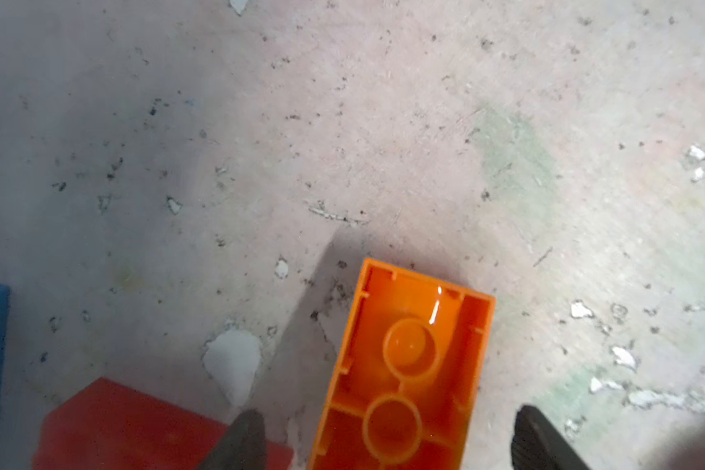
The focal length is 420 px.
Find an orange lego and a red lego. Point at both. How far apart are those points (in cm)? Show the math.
Orange lego: pixel (384, 467), depth ≈ 9.0 cm
Red lego: pixel (124, 447), depth ≈ 10.5 cm
Difference across the image ≈ 6.6 cm
Depth difference = 10.5 - 9.0 = 1.5 cm
Straight-line distance = √(difference across the image² + depth difference²) = √(6.6² + 1.5²) = 6.8 cm
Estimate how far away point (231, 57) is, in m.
0.111
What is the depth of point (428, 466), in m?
0.091
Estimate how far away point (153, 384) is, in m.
0.121
